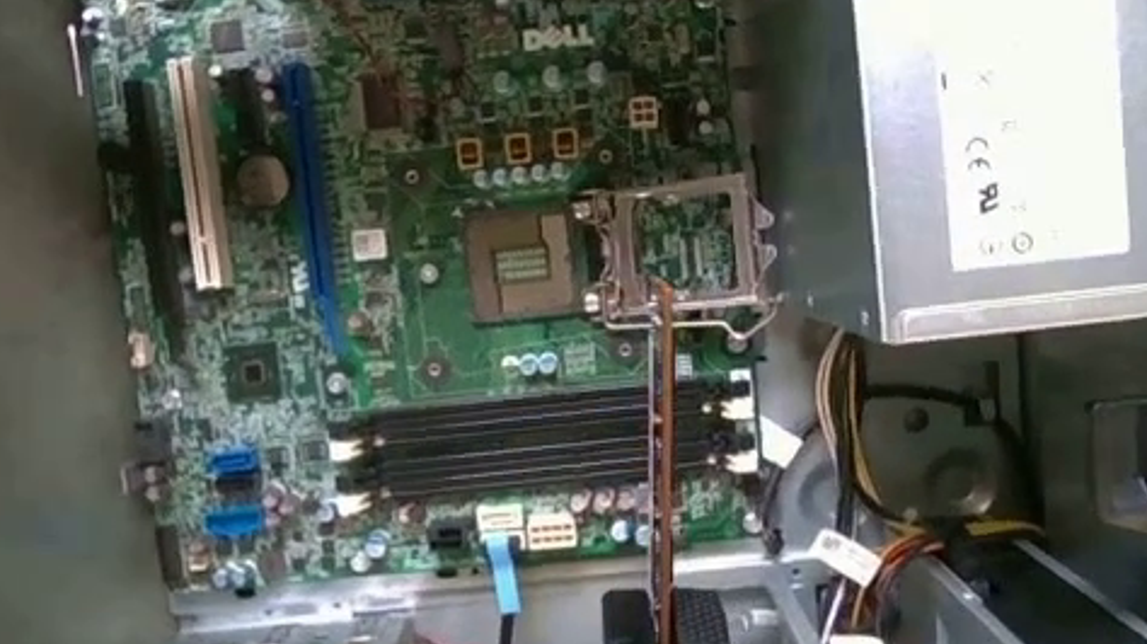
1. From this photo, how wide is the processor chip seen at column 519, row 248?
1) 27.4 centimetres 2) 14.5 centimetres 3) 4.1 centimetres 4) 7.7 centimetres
3
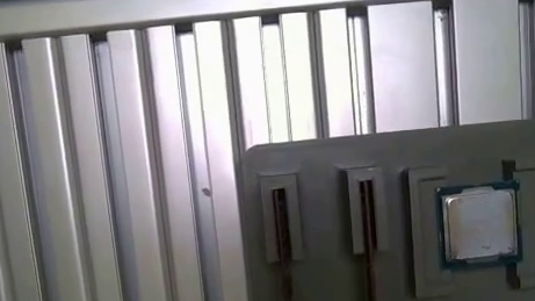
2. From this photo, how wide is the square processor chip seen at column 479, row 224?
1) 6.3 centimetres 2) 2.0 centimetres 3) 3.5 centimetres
3
